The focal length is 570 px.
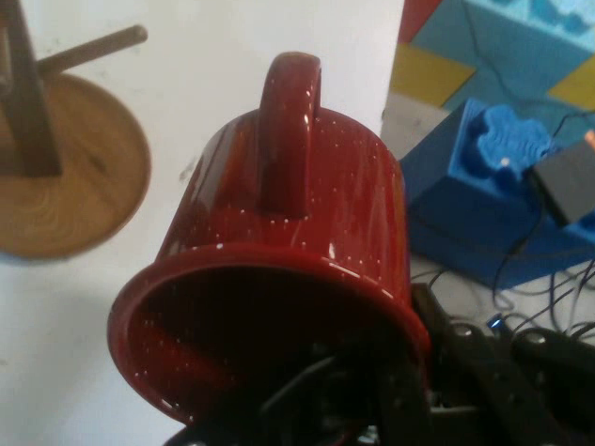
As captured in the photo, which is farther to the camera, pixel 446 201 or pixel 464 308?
pixel 464 308

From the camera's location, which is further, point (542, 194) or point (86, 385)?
point (542, 194)

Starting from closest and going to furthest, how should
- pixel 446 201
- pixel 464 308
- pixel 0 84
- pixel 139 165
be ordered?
pixel 0 84, pixel 139 165, pixel 446 201, pixel 464 308

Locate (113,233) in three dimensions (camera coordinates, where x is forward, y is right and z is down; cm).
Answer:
(41.3, -13.3, 0.7)

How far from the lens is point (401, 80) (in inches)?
47.64

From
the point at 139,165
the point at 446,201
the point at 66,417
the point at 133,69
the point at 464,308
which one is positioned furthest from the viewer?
the point at 464,308

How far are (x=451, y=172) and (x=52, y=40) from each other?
0.577m

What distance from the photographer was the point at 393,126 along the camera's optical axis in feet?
4.042

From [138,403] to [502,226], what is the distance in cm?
69.5

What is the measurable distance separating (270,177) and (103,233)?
30.8 cm

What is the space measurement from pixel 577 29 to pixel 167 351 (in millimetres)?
1051

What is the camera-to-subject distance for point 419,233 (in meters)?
1.040

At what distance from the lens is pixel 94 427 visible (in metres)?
0.386

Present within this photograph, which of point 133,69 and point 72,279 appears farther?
point 133,69

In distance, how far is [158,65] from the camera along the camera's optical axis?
1.593ft

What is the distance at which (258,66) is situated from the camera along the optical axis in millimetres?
514

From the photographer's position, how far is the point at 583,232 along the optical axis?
868mm

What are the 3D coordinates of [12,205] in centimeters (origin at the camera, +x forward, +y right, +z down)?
(40.1, -19.8, -1.2)

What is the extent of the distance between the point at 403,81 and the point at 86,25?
844 millimetres

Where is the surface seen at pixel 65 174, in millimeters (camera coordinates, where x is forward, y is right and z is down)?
(417, -169, -36)

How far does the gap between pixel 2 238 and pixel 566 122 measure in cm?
114.0

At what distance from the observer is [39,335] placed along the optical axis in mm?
393

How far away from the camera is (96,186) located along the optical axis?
0.420 meters
